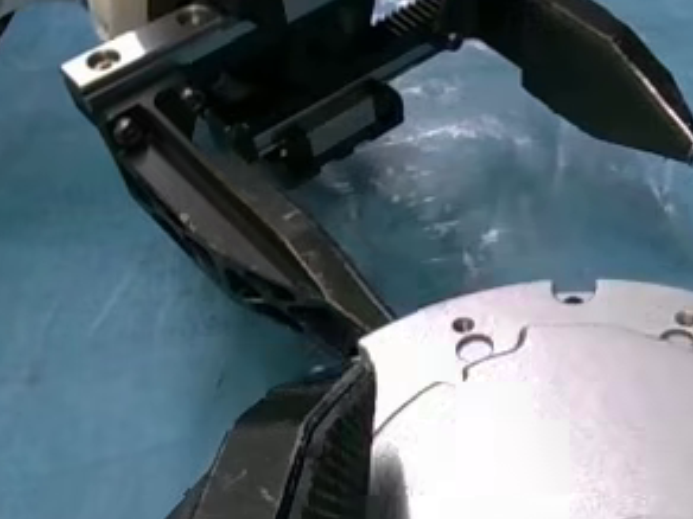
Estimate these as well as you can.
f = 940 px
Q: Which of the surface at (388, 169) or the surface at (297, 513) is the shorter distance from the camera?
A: That would be the surface at (297, 513).
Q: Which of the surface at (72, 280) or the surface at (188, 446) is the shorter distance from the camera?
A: That would be the surface at (188, 446).
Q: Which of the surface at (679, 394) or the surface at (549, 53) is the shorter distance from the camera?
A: That would be the surface at (679, 394).
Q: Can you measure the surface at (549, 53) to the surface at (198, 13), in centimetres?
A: Best guess: 7.9 centimeters.
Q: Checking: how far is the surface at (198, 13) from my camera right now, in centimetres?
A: About 19.6 centimeters from the camera.
